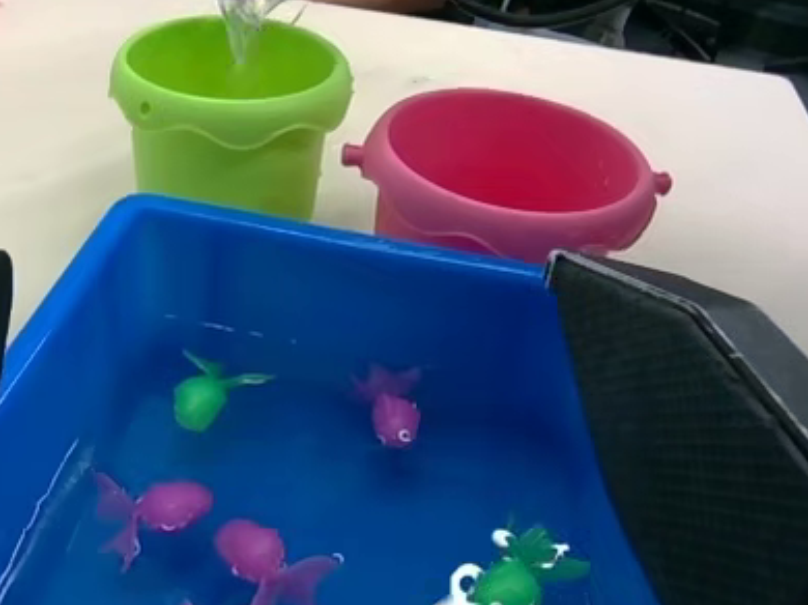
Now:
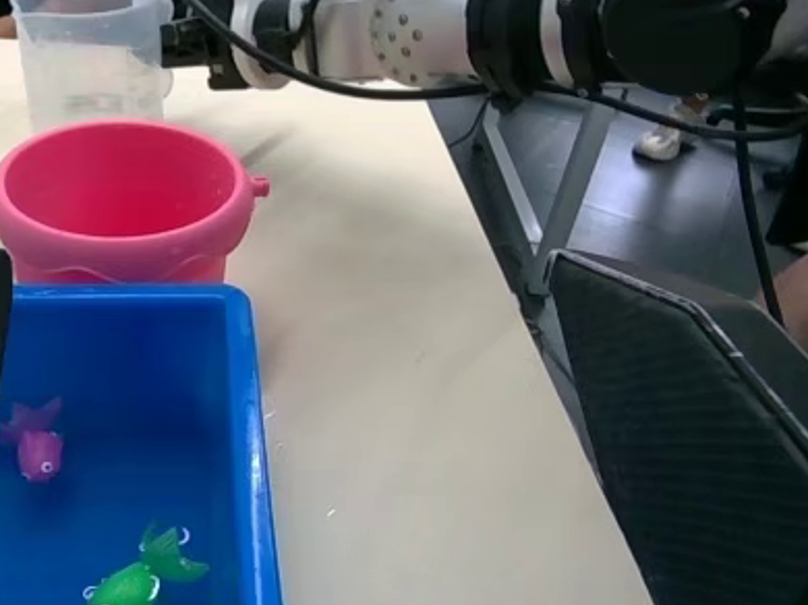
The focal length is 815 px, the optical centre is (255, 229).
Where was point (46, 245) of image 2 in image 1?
[434, 205]
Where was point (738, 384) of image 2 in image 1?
on the gripper
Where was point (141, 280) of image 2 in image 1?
[530, 260]
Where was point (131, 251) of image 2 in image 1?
[526, 227]
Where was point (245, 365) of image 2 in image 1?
hidden
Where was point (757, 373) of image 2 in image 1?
on the gripper
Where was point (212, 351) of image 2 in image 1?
hidden
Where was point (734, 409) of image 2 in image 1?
on the gripper
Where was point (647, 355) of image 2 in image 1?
on the gripper
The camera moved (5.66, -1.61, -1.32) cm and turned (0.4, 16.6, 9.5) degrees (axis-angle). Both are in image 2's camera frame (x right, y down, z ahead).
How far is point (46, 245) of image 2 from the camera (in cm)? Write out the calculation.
Same point in image 1: (434, 205)
Lens distortion: small
Corrected for the turn = (434, 205) rotated by (-0.4, -16.6, -9.5) degrees = (190, 202)
Parallax in x = 190 − 46 = 144 px
Pixels from centre = 190 − 255 = -65 px
Depth = (focal length × move right − pixels from centre × move ahead) / parallax = (815 × 5.66 − (-65) × (-1.32)) / 144 = (4612.9 − 85.8) / 144 = 4527.1 / 144 = 31.4 cm
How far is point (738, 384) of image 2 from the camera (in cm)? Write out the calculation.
Same point in image 1: it moves with the camera, so can't triangulate
Estimated depth ≈ 6.5 cm
